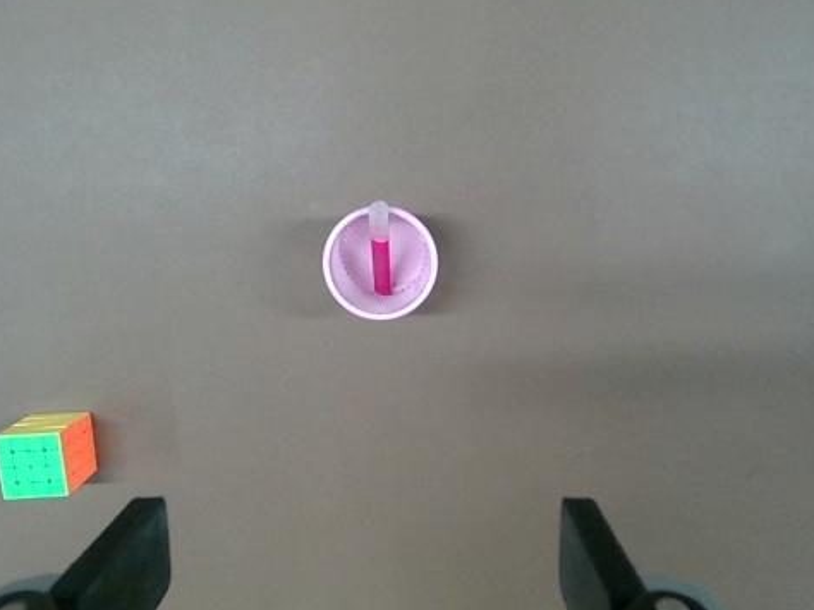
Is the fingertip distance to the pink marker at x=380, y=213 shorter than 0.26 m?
No

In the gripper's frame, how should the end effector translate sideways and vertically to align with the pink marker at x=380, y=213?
Left by 0.010 m, up by 0.089 m

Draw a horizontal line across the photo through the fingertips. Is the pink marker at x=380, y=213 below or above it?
Above

